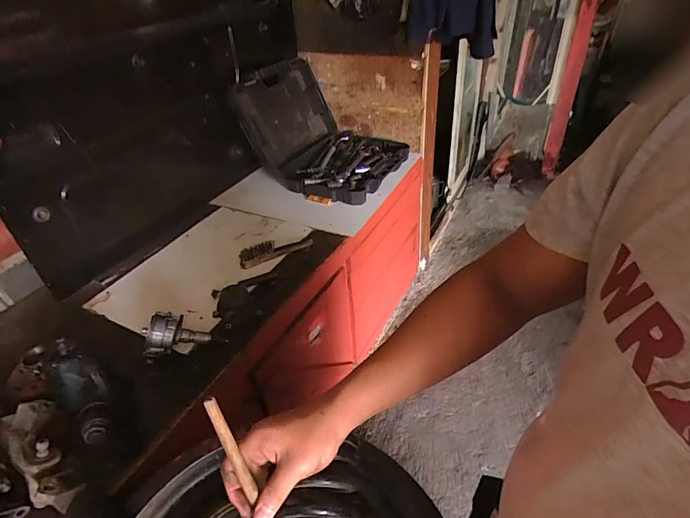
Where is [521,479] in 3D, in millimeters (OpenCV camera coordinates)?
(141, 176, 312)

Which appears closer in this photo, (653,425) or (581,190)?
(653,425)

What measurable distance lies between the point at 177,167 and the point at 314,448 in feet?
3.621

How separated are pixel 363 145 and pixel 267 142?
36.3 centimetres

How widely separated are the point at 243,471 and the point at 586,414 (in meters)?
0.285

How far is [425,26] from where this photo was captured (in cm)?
120.2

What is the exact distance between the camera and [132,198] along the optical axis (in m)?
1.203

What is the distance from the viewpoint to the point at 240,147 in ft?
4.411

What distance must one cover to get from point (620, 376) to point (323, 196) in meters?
1.123

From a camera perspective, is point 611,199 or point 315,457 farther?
point 315,457

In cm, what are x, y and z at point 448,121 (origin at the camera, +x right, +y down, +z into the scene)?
(52.1, -68.8, 194.3)

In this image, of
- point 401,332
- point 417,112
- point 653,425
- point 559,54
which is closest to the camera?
point 653,425

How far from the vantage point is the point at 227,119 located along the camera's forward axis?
122.6 centimetres

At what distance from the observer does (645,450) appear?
0.202 m

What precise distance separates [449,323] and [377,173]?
3.293 feet

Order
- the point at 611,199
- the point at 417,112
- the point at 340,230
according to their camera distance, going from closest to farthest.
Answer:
the point at 611,199, the point at 340,230, the point at 417,112

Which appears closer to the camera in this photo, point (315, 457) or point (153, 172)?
point (315, 457)

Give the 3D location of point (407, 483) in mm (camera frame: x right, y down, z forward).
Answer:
(98, 353, 612)

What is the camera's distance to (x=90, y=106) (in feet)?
2.976

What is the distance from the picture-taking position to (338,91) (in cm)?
154.6

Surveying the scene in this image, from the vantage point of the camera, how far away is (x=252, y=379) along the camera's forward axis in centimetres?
90.6

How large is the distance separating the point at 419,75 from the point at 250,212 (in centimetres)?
73.9

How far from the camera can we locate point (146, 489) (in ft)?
2.054
